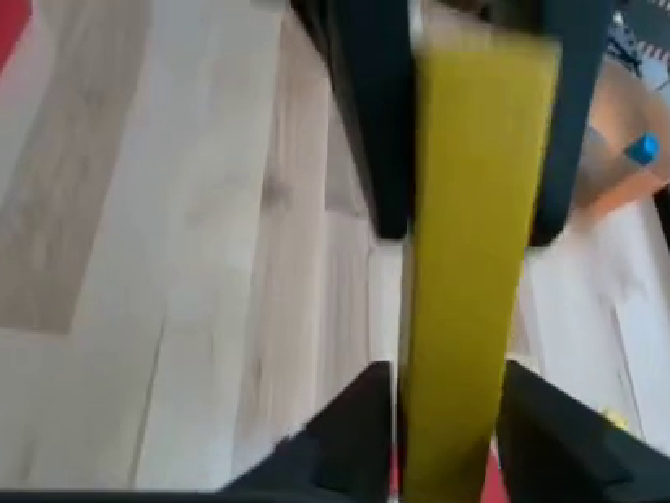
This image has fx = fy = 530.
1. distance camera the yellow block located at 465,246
That's 6.8 centimetres.
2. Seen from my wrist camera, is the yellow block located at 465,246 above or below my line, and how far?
Looks like 3.7 centimetres up.
